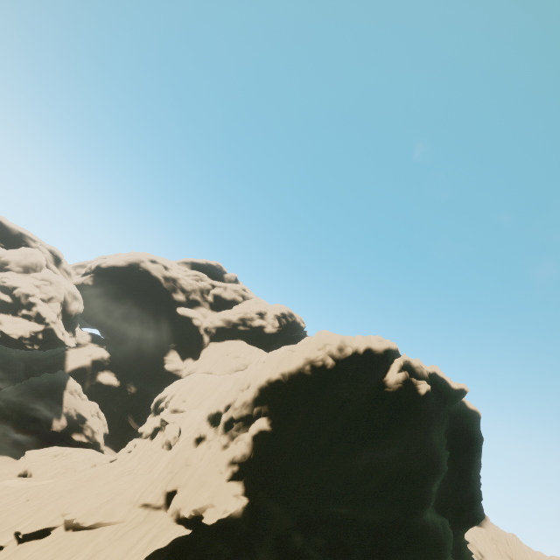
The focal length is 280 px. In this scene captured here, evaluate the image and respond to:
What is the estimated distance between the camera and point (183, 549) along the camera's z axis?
64.1 ft

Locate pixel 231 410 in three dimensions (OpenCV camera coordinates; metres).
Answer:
(-4.88, 13.15, 28.14)

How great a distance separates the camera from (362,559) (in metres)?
24.9

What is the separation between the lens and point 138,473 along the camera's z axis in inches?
1172

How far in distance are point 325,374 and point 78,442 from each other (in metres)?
56.7

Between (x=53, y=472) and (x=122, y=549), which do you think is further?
(x=53, y=472)

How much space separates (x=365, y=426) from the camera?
79.9 ft

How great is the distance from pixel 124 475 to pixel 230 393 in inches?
602

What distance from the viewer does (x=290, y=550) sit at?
22.7m

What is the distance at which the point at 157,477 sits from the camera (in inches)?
1013

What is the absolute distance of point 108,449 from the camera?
7169cm

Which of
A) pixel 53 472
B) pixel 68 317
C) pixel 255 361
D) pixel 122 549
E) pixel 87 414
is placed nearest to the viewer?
pixel 122 549

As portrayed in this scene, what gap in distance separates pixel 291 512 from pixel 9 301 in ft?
223

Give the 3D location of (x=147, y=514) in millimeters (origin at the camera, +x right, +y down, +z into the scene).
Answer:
(-10549, 18626, 22281)

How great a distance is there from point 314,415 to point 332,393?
8.94 feet

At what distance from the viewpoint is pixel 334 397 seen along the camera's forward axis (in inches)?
1067

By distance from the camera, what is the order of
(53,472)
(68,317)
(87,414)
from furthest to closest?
(68,317) → (87,414) → (53,472)

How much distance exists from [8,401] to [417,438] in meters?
71.3

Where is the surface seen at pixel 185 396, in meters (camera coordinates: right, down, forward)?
(-14.42, 17.74, 42.53)

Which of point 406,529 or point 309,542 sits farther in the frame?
point 406,529

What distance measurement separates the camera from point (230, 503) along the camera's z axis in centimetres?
2127

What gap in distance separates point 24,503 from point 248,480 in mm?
19843
